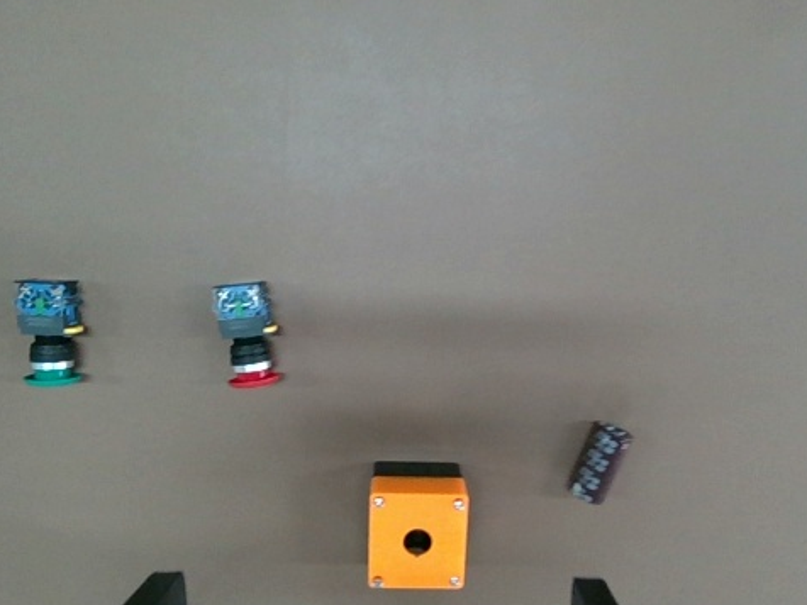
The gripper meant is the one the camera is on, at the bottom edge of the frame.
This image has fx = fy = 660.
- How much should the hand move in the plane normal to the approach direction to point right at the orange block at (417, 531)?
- 0.6 centimeters to the right and 11.5 centimeters down
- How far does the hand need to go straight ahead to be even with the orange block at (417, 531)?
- 33.0 centimeters
